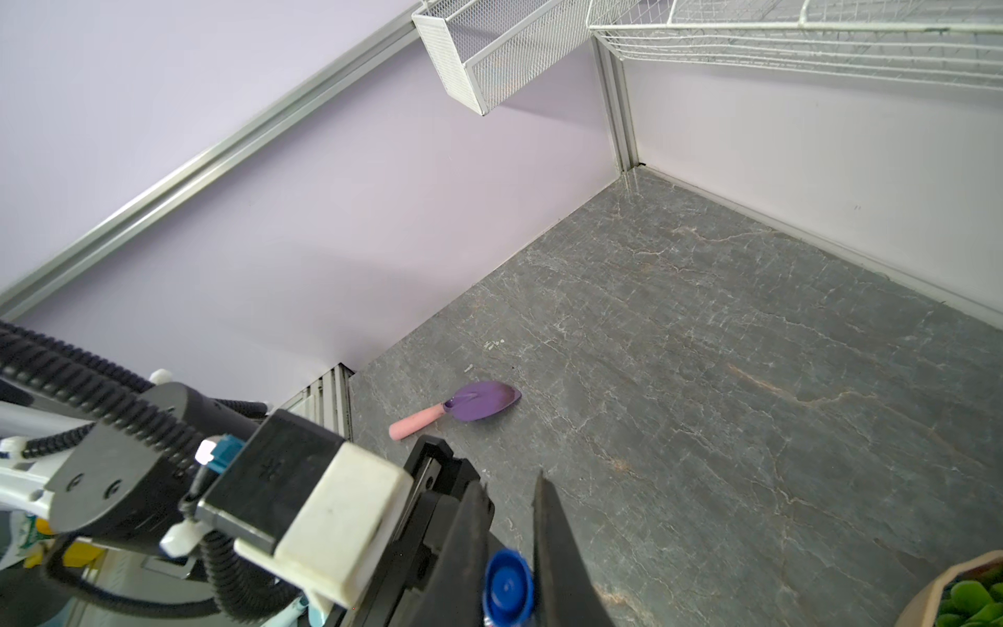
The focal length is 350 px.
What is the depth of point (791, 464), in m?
0.335
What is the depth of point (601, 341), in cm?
50.4
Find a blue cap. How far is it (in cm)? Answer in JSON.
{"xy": [506, 599], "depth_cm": 7.0}
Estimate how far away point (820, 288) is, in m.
0.420
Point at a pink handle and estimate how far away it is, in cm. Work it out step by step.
Location: (426, 416)
Edge pixels: (389, 435), (444, 407)
Span in the image = √((444 − 389)² + (435 − 407)²) = 62 px
Actual span ≈ 9.8 cm
Depth = focal length × actual span / span in the image = 350 × 9.8 / 62 = 55.3 cm
